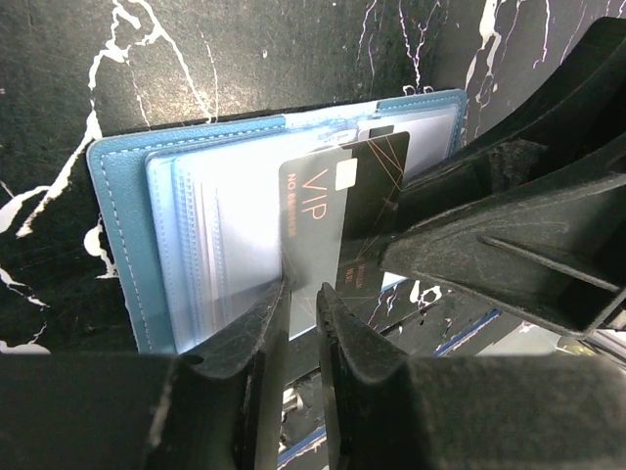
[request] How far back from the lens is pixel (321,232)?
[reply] 14.8 centimetres
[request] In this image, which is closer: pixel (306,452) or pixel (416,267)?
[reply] Pixel (416,267)
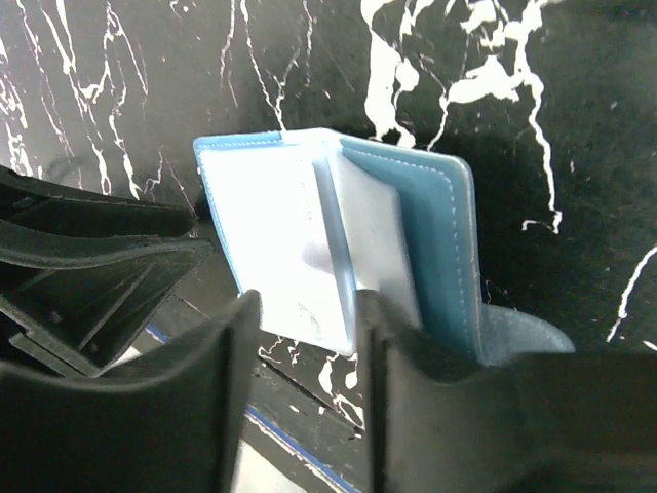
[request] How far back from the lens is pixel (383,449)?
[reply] 8.4 centimetres
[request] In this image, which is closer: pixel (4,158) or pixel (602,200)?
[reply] Pixel (602,200)
